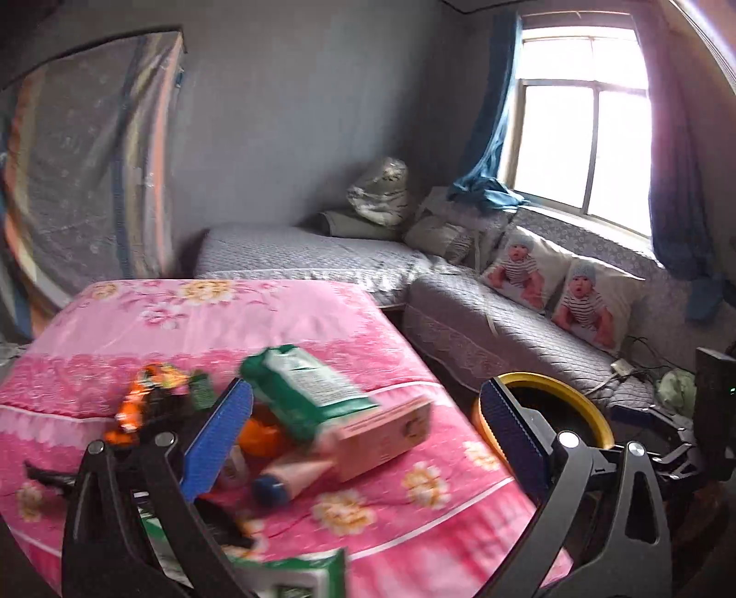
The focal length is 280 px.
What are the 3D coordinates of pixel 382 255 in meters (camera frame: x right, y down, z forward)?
(0.081, -0.233, 1.527)

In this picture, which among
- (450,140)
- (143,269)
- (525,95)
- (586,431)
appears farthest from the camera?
(450,140)

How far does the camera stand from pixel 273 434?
22.4 cm

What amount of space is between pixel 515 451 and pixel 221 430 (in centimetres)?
9.8

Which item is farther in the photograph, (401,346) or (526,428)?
(401,346)

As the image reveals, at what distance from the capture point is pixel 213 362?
1.111 feet

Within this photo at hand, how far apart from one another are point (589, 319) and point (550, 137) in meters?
1.517

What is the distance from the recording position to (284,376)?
10.75 inches

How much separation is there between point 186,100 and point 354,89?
120.4cm

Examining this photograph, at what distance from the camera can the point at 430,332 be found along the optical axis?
1.180 m

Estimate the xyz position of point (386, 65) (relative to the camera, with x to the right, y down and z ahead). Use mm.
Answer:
(144, -1859, 1678)

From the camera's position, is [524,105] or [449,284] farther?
[524,105]

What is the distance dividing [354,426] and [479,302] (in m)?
0.982

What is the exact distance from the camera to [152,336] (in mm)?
350

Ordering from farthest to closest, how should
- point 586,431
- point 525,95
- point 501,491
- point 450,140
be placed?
point 450,140
point 525,95
point 586,431
point 501,491

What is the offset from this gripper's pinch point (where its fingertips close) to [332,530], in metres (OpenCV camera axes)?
(-0.029, 0.153, 0.041)

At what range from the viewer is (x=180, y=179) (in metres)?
1.400

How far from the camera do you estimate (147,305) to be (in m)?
0.418

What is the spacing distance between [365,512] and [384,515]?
17 millimetres

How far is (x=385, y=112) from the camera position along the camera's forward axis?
6.176 ft

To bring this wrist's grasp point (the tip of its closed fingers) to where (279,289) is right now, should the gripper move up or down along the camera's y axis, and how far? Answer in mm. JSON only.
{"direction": "up", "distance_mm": 56}

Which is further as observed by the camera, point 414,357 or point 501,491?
point 414,357

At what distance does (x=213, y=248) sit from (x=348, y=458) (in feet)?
4.132

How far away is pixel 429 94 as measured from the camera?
1.961 metres

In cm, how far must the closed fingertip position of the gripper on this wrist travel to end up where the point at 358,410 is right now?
13.2

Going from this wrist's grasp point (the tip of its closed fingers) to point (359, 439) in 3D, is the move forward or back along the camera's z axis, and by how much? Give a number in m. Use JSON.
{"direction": "forward", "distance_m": 0.075}

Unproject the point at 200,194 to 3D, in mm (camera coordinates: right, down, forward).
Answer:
(-1087, -677, 1519)
